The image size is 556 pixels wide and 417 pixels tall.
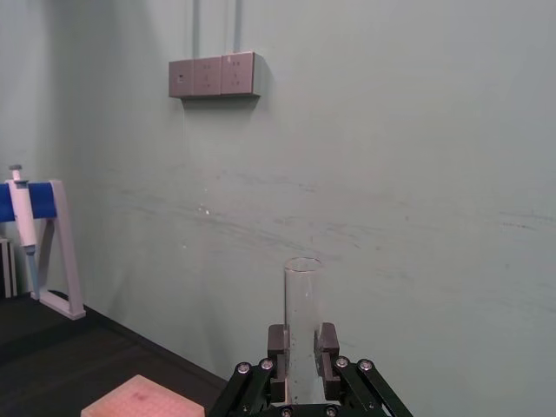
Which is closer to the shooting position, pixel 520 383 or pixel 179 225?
pixel 520 383

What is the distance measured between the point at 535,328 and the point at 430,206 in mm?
259

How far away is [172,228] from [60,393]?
54.0 cm

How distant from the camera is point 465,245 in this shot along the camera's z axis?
0.601 meters

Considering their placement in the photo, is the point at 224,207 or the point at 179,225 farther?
the point at 179,225

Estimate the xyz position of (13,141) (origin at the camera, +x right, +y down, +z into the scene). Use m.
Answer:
(-1.128, -0.307, 1.427)

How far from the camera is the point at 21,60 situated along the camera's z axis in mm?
1314

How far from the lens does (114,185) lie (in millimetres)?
1103

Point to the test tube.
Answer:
[303,291]

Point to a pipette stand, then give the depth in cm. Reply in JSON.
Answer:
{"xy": [67, 248], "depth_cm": 68.6}

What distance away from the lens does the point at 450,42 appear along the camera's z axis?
22.73 inches

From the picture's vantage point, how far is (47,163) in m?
1.307

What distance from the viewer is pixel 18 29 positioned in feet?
4.252

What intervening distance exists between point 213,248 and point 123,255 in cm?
40.3

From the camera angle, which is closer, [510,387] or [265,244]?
[510,387]

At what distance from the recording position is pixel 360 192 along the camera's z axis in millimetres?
689

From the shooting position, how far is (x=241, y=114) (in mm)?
812

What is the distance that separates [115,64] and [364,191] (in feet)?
2.805

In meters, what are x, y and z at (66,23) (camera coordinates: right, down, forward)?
(-0.720, -0.641, 1.136)
